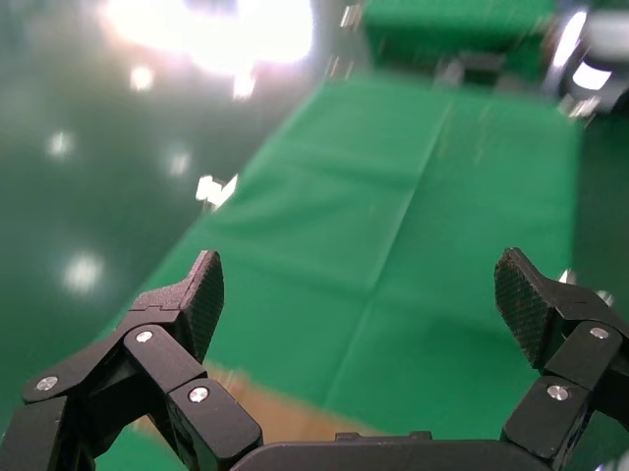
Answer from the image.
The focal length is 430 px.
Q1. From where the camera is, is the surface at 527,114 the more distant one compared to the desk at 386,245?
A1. yep

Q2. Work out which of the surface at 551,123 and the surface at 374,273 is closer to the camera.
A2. the surface at 374,273

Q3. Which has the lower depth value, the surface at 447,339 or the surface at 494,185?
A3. the surface at 447,339

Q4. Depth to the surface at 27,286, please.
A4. around 62.8 cm

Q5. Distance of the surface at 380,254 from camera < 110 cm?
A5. yep

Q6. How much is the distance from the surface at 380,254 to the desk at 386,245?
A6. around 1.9 cm

